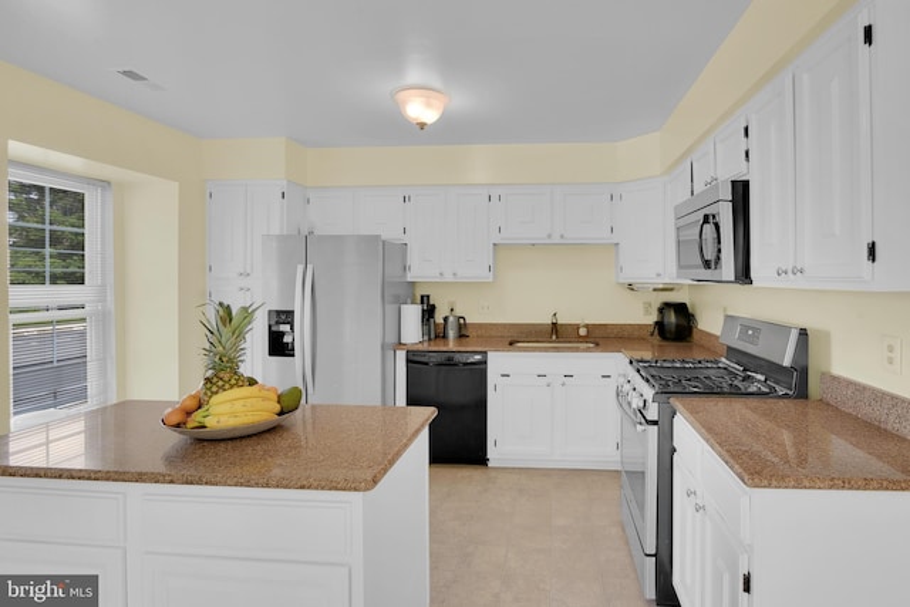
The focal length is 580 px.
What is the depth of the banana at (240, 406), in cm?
184.2
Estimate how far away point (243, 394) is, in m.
1.861
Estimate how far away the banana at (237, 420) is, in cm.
181.3
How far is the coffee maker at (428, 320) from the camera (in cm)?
483.6
